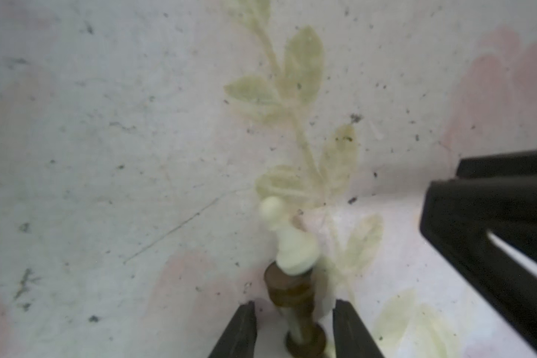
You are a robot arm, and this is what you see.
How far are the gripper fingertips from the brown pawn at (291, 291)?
16 mm.
